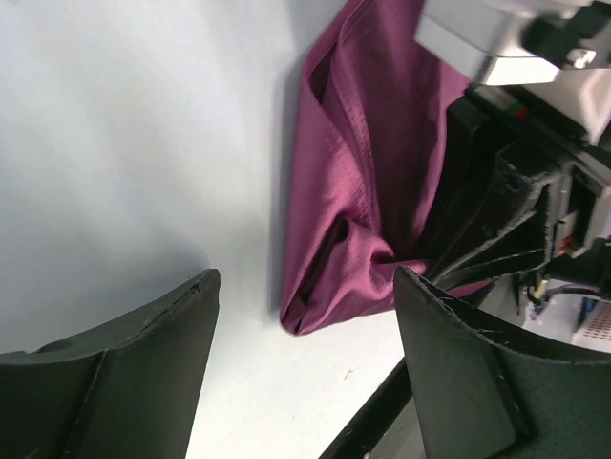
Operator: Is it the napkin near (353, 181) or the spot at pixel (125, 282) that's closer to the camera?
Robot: Should be the spot at pixel (125, 282).
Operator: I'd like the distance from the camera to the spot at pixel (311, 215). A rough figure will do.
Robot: Approximately 0.17 m.
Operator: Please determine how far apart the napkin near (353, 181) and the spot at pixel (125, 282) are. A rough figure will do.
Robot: My estimate is 0.11 m.
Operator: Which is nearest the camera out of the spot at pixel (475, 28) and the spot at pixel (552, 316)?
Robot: The spot at pixel (475, 28) is closest.
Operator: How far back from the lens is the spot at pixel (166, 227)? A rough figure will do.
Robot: Roughly 0.14 m.
